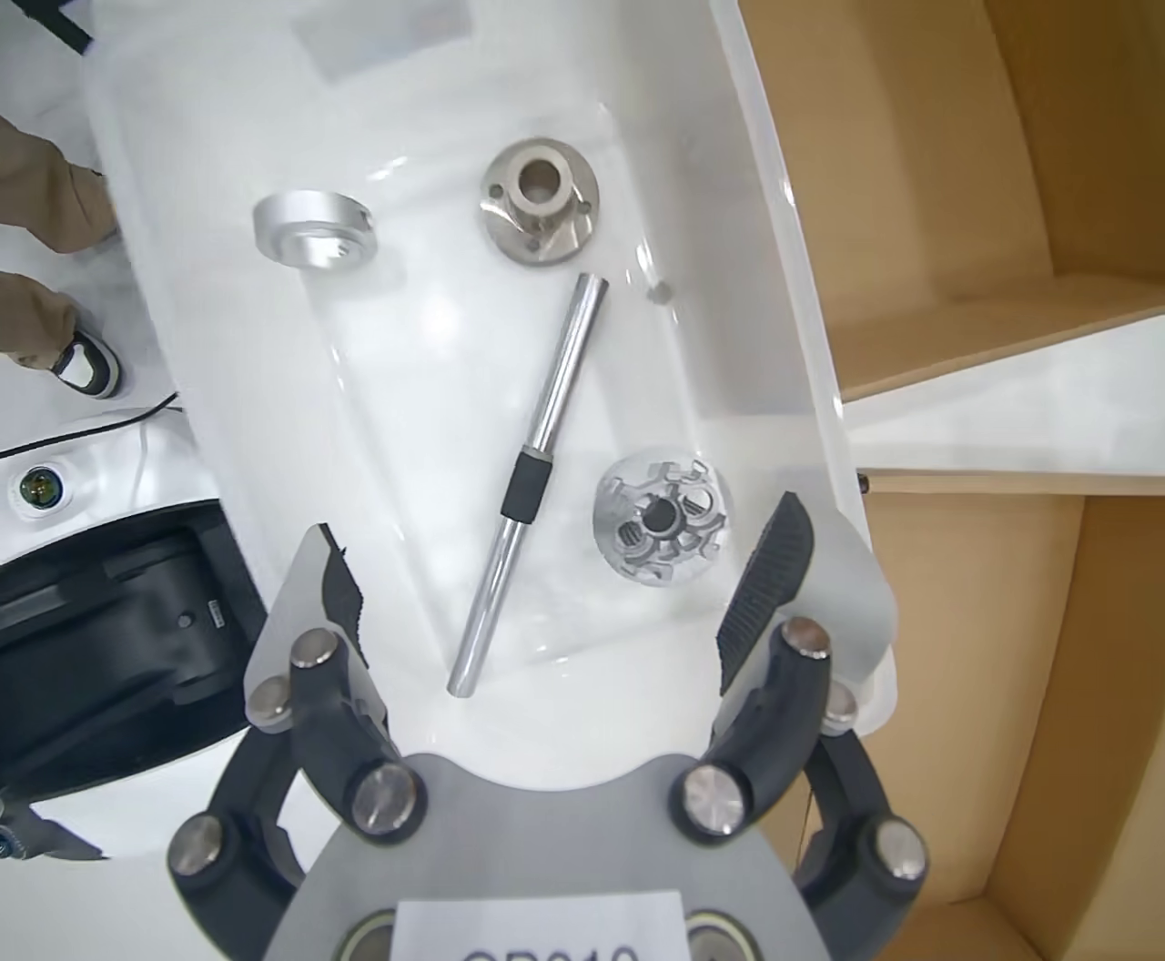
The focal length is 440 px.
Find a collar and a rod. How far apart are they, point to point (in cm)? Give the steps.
Collar: at (310, 227), depth ≈ 17.0 cm
Rod: at (527, 482), depth ≈ 21.4 cm
Difference in the image plane ≈ 13.5 cm
Depth difference = 21.4 - 17.0 = 4.4 cm
Distance = √(difference in the image plane² + depth difference²) = √(13.5² + 4.4²) = 14.2 cm
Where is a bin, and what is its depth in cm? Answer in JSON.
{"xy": [401, 381], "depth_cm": 22.0}
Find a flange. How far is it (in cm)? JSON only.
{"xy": [541, 204], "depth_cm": 19.8}
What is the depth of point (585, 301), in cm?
21.2
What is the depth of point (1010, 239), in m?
0.212
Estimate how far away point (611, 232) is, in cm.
21.3
